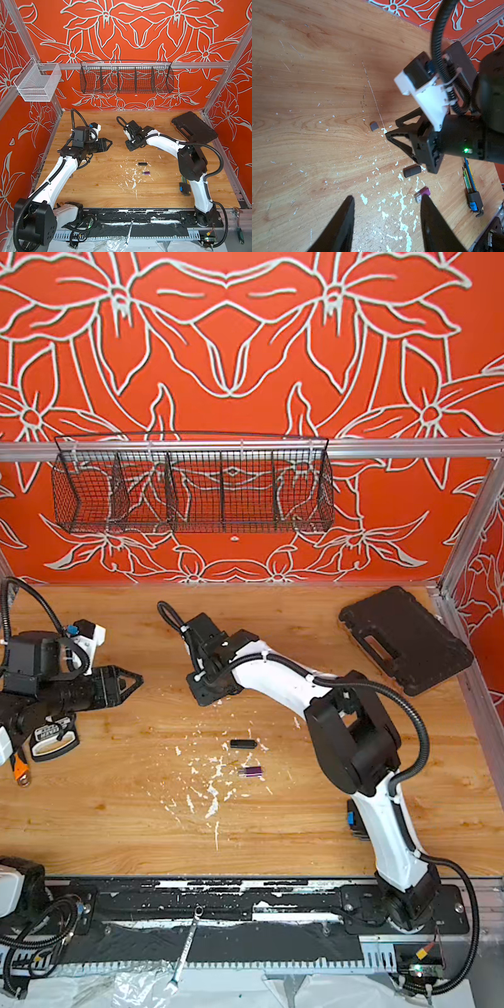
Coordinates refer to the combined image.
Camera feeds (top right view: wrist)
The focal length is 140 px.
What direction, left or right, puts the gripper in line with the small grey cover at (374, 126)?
left
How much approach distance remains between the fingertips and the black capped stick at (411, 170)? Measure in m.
0.194
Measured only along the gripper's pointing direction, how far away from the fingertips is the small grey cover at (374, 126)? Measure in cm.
21.9
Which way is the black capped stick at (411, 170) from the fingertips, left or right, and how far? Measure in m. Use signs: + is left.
-0.060
